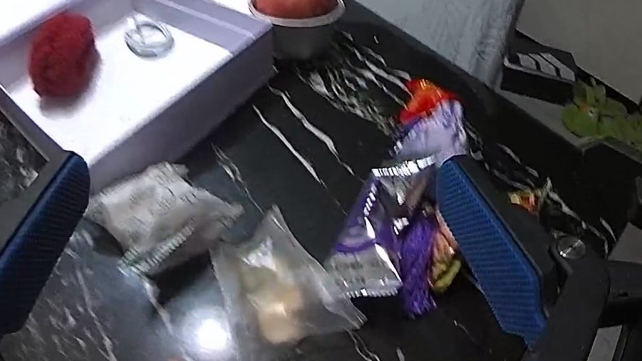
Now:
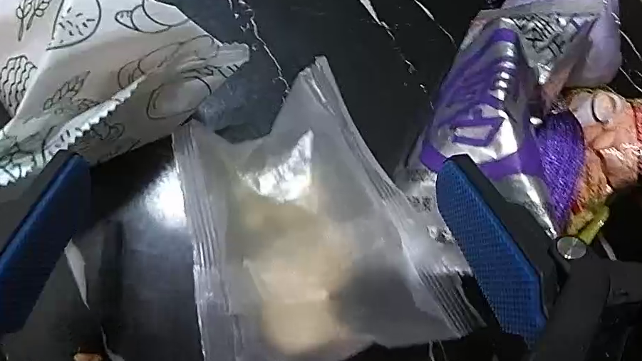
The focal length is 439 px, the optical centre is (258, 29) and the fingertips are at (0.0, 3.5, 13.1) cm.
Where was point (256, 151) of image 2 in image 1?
[247, 248]
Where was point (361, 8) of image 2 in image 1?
[309, 174]
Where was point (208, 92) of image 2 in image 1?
[225, 228]
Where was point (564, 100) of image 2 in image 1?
[430, 205]
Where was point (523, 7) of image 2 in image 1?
[400, 158]
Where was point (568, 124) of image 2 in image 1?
[429, 219]
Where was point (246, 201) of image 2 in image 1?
[246, 272]
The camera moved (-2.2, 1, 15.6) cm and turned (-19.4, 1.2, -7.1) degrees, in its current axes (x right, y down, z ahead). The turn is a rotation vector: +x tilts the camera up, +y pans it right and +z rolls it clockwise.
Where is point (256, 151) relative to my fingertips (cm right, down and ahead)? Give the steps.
Match in image 1: (247, 248)
Lens distortion: too large to triangulate
Depth ≈ 14.8 cm
Right of the camera = (x − centre x) × depth / focal length = (256 − 258) × 14.8 / 439 = -0.1 cm
Down from the camera = (y − centre y) × depth / focal length = (151 − 29) × 14.8 / 439 = 4.1 cm
From the fingertips = (right, down, depth) − fingertips = (-0.1, 4.1, 14.8) − (0.0, 3.5, 13.1) = (-0.1, 0.6, 1.7) cm
If I closed now, would that point be between the fingertips? maybe
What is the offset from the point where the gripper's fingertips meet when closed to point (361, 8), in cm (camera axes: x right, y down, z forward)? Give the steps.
Match in image 1: (309, 174)
Lens distortion: small
With the camera's turn undone = (309, 174) rotated by (19.4, -1.2, 7.1) degrees = (289, 25)
Shift in x = 289 − 361 = -72 px
Pixels from centre = 289 − 258 = 31 px
Depth = (focal length × move right − pixels from centre × move ahead) / shift = (439 × (-2.2) − 31 × 15.6) / (-72) = (-965.8 − 483.6) / (-72) = -1449.4 / (-72) = 20.1 cm
Right of the camera = (x − centre x) × depth / focal length = (361 − 258) × 20.1 / 439 = 4.7 cm
Down from the camera = (y − centre y) × depth / focal length = (8 − 29) × 20.1 / 439 = -1.0 cm
From the fingertips = (right, down, depth) − fingertips = (4.7, -1.0, 20.1) − (0.0, 3.5, 13.1) = (4.7, -4.5, 7.0) cm
If I closed now, would that point be between the fingertips? no
